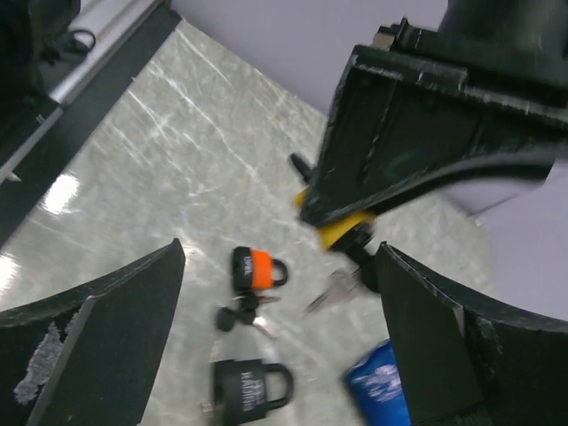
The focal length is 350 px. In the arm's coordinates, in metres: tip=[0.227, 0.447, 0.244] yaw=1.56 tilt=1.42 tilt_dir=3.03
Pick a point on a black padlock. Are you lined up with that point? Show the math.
Black padlock: pixel (248, 388)
Going straight down, the gripper lands at: (152, 336)
Gap right in the image ~ 0.089 m
Gap up in the image ~ -0.041 m
Image right, in the arm's axes = (cos(yaw), sin(yaw)) = (cos(1.56), sin(1.56)) = (0.011, 1.000)
Image up, in the arm's axes = (-sin(yaw), cos(yaw)) = (-1.000, 0.011)
Move = gap right * image right + gap up * image up = 0.089 * (0.011, 1.000) + (-0.041) * (-1.000, 0.011) = (0.042, 0.089) m
Goal = tip + move = (0.227, 0.447) + (0.042, 0.089) = (0.269, 0.536) m
Length of the move = sqrt(0.042**2 + 0.089**2) = 0.098 m
Lined up (within 0.02 m)? 0.098 >= 0.02, so no
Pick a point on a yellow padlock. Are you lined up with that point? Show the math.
Yellow padlock: pixel (342, 232)
Going straight down, the gripper lands at: (152, 336)
Gap right in the image ~ 0.035 m
Gap up in the image ~ 0.019 m
Image right, in the arm's axes = (cos(yaw), sin(yaw)) = (cos(1.56), sin(1.56)) = (0.011, 1.000)
Image up, in the arm's axes = (-sin(yaw), cos(yaw)) = (-1.000, 0.011)
Move = gap right * image right + gap up * image up = 0.035 * (0.011, 1.000) + 0.019 * (-1.000, 0.011) = (-0.019, 0.035) m
Goal = tip + move = (0.227, 0.447) + (-0.019, 0.035) = (0.208, 0.482) m
Length of the move = sqrt((-0.019)**2 + 0.035**2) = 0.040 m
Lined up (within 0.02 m)? 0.040 >= 0.02, so no
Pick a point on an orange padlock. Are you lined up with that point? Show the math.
Orange padlock: pixel (257, 269)
Going straight down, the gripper lands at: (152, 336)
Gap right in the image ~ 0.091 m
Gap up in the image ~ 0.075 m
Image right, in the arm's axes = (cos(yaw), sin(yaw)) = (cos(1.56), sin(1.56)) = (0.011, 1.000)
Image up, in the arm's axes = (-sin(yaw), cos(yaw)) = (-1.000, 0.011)
Move = gap right * image right + gap up * image up = 0.091 * (0.011, 1.000) + 0.075 * (-1.000, 0.011) = (-0.074, 0.092) m
Goal = tip + move = (0.227, 0.447) + (-0.074, 0.092) = (0.153, 0.539) m
Length of the move = sqrt((-0.074)**2 + 0.092**2) = 0.118 m
Lined up (within 0.02 m)? 0.118 >= 0.02, so no
